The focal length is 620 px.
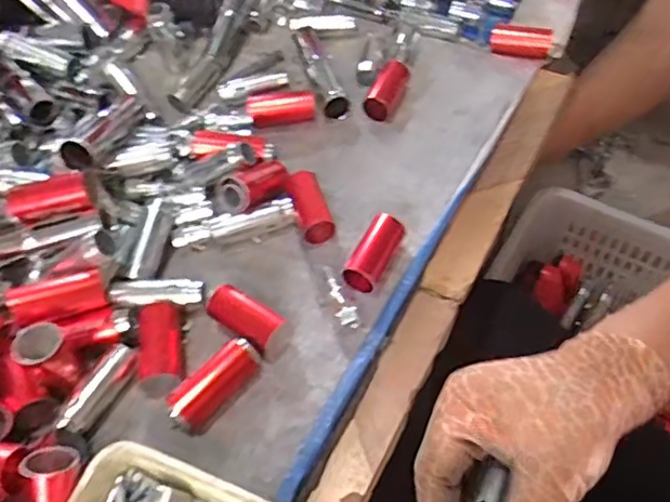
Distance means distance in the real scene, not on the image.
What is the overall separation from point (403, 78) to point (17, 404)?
434 millimetres

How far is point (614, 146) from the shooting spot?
132.6cm

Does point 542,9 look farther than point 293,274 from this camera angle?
Yes

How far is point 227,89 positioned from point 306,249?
0.20 meters

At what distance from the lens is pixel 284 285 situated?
503 mm

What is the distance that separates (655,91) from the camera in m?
0.84

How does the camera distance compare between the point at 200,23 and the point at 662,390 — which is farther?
the point at 200,23

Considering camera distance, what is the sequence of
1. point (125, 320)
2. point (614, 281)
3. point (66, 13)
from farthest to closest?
1. point (614, 281)
2. point (66, 13)
3. point (125, 320)

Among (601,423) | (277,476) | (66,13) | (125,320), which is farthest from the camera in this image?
(66,13)

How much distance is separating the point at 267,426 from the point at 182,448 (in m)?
0.06

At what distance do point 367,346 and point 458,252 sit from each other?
0.12 m

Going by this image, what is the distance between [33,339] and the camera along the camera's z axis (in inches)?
16.63

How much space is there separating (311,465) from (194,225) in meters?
0.23

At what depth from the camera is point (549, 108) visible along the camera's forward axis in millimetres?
603

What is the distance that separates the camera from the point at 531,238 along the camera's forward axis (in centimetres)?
98.5

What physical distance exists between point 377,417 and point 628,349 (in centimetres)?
18.5

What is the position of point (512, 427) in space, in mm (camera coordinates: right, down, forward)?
(84, 83, 288)

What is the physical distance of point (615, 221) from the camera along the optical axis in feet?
2.88

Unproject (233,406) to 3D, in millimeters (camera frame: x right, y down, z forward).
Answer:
(-72, 111, 448)

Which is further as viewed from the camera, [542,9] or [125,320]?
[542,9]

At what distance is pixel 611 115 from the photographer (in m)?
0.89

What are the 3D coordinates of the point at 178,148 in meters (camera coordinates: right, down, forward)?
(-0.142, -0.093, 0.574)

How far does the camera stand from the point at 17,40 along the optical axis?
619mm
